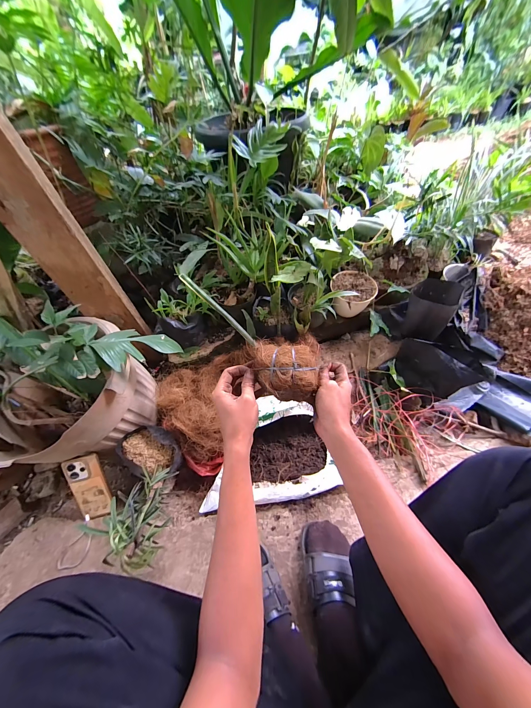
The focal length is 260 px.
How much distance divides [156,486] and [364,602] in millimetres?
463

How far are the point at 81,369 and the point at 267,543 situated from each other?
0.549m

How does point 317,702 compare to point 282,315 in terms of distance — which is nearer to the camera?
point 317,702

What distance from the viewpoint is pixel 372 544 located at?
34.5 centimetres

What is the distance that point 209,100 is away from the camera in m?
1.404

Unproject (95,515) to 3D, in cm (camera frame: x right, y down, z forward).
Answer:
(-41.6, 39.6, 64.1)

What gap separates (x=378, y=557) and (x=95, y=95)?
160.8 centimetres

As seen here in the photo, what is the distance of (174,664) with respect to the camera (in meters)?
0.306

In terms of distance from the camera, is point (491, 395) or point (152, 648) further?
point (491, 395)

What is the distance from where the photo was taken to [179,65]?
128.8 centimetres

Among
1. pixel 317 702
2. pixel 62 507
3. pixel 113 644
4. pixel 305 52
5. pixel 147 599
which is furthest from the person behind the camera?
pixel 305 52

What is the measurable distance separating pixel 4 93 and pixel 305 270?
99.2 cm

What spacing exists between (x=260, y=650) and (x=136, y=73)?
7.175 feet

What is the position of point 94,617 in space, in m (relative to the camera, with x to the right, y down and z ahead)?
(-0.192, 0.297, 0.296)

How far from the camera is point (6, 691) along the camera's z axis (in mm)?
231

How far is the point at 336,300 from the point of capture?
84.1cm

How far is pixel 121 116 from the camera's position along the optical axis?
1.021 meters

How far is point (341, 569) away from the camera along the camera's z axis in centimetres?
51.7

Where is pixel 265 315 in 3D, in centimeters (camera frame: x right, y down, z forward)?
(-0.1, -12.3, 83.4)

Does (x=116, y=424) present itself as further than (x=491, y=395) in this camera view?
No

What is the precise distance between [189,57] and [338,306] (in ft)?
4.850

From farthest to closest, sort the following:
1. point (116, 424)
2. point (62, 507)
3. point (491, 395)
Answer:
point (491, 395), point (62, 507), point (116, 424)

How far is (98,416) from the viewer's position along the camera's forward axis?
22.39 inches
